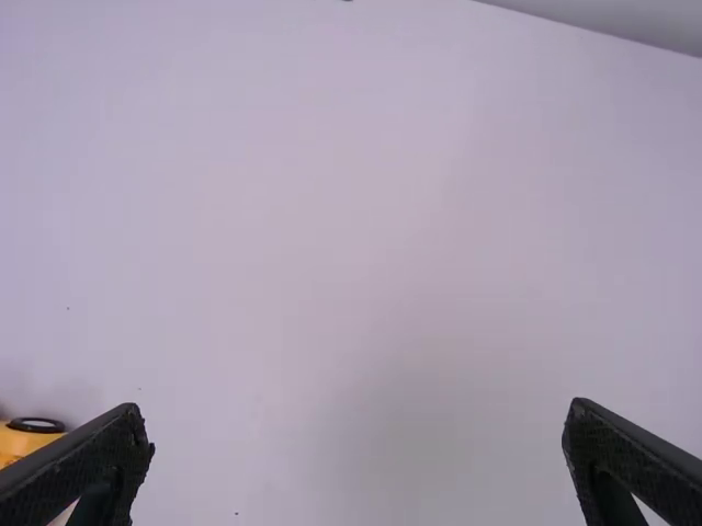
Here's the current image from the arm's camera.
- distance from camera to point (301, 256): 27.9 cm
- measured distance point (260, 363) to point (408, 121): 19.2 cm
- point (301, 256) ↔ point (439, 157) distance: 11.6 cm
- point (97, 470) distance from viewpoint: 7.8 cm
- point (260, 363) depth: 26.2 cm
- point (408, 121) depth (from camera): 30.2 cm
